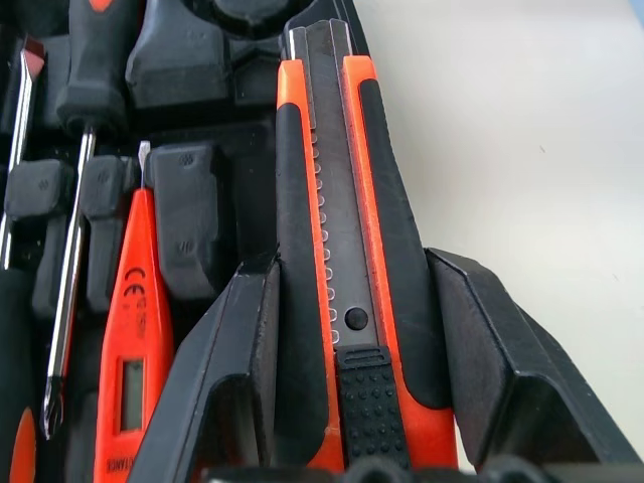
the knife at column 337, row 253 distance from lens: 90 mm
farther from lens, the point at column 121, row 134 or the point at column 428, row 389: the point at column 121, row 134
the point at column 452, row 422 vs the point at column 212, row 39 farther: the point at column 212, row 39
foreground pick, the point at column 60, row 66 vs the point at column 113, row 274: the point at column 113, row 274
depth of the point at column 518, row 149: 147 mm
